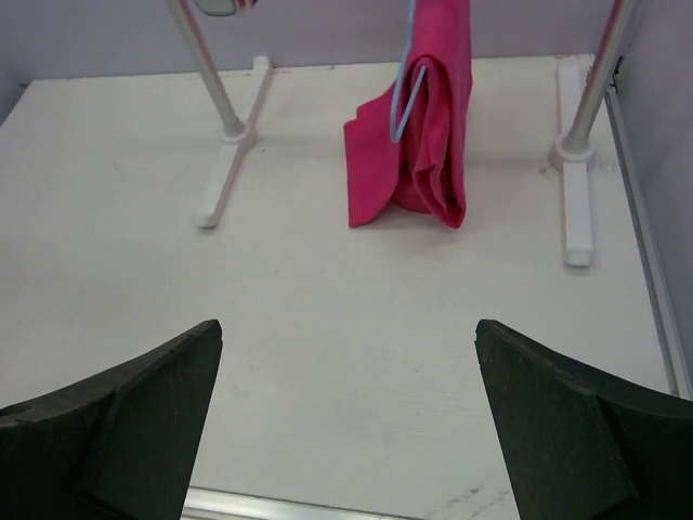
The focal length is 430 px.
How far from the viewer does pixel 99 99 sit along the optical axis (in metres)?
0.828

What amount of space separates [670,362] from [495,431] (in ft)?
0.676

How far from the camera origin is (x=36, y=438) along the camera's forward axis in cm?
6.2

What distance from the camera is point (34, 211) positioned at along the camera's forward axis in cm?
69.9

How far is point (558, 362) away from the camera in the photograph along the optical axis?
10.0 cm

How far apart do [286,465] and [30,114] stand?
0.852 m

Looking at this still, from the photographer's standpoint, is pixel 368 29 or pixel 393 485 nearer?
pixel 393 485

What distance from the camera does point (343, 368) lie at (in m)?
0.498

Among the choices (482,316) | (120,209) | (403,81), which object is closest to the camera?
(403,81)

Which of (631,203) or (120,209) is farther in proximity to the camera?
(120,209)

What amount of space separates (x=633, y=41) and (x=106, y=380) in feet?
2.767

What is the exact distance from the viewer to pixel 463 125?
48.5 cm

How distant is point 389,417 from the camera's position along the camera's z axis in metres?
0.464

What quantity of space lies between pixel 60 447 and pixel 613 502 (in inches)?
3.63

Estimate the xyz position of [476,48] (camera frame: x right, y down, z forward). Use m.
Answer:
(0.211, -0.362, 0.713)

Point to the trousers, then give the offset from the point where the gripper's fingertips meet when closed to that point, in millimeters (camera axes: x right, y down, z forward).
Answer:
(433, 118), offset (83, -165, 269)

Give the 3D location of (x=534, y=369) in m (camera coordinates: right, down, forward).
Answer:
(0.044, 0.026, 0.102)

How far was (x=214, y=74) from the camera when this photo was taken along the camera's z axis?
59.9 cm
